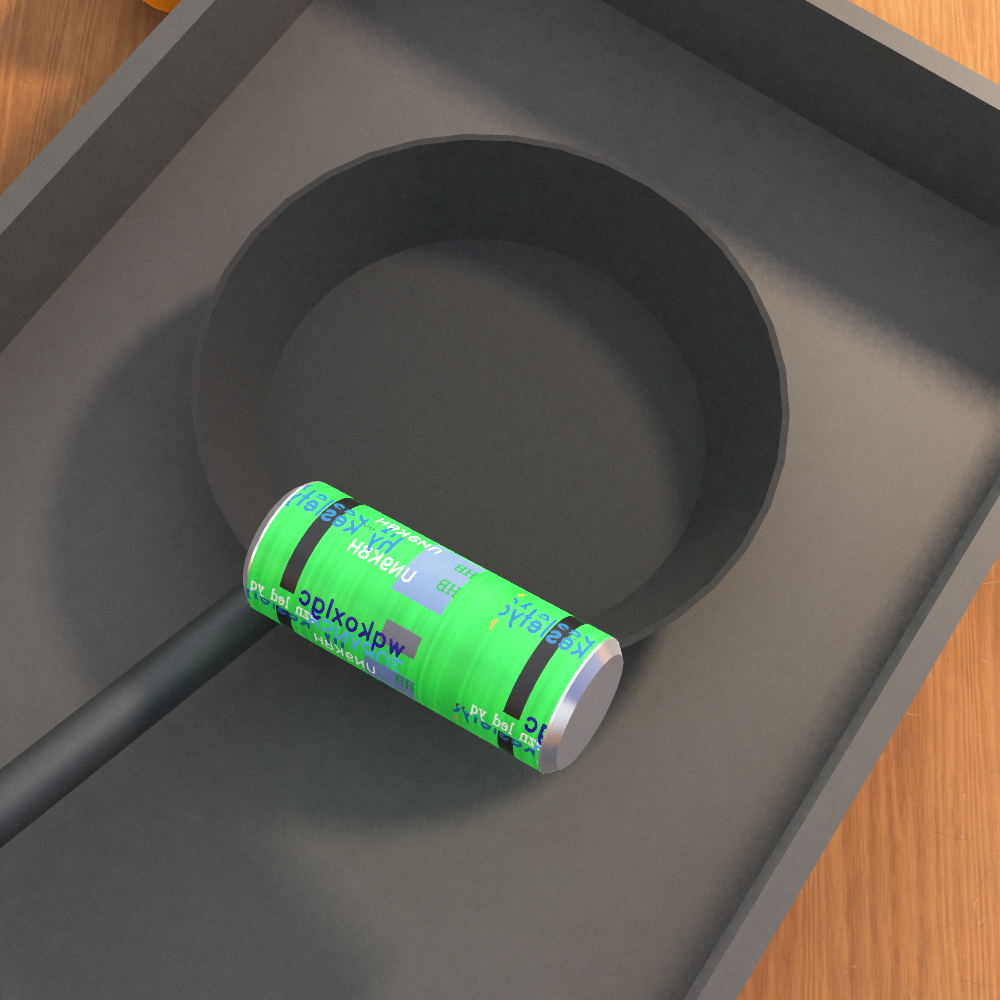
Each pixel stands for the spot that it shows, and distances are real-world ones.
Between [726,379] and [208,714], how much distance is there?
25.5 cm

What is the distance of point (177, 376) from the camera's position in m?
0.822

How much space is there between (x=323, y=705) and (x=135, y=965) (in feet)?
0.399

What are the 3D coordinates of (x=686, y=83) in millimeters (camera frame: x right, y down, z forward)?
(86, -192, 902)

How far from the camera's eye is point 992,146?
33.14 inches

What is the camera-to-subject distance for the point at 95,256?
33.15 inches

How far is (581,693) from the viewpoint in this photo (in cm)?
65.9

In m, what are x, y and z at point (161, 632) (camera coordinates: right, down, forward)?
(-0.135, 0.053, 0.777)

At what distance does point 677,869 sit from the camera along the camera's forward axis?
2.475 feet

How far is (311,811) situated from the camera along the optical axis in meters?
0.752

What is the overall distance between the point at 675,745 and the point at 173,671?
201 mm

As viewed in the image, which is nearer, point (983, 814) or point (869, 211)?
point (983, 814)

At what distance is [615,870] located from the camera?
75.2 centimetres

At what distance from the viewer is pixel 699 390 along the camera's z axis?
833 millimetres

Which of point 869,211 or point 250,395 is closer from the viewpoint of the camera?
point 250,395

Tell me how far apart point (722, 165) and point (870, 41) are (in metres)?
0.089

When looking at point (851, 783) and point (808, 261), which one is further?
point (808, 261)

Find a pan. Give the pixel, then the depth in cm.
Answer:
(471, 399), 82.4 cm
